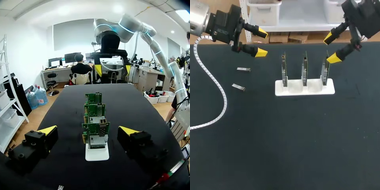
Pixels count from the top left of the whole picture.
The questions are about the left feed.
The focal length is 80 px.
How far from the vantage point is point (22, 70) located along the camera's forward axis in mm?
1491

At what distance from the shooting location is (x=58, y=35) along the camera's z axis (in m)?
2.347

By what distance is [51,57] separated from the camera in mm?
2750

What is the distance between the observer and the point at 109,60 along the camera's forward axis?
2816 millimetres

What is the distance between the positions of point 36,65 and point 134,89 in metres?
2.766

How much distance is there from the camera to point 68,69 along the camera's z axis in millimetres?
2874

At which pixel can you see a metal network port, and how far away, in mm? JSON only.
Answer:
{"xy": [103, 128], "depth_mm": 180}

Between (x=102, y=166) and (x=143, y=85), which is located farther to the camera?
(x=143, y=85)

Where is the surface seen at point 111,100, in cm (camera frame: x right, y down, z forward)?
(10.8, 3.8, 55.1)

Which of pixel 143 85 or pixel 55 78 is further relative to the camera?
pixel 55 78

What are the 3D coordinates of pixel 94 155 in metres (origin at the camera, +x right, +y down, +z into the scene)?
(0.003, 0.205, 0.230)

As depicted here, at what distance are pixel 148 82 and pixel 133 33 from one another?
186.8 cm

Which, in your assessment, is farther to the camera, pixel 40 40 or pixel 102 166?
pixel 40 40

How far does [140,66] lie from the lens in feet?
6.359

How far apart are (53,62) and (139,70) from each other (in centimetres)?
285.1

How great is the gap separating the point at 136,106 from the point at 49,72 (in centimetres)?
302.9

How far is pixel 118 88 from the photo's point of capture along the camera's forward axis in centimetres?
71.9

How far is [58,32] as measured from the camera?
90.20 inches
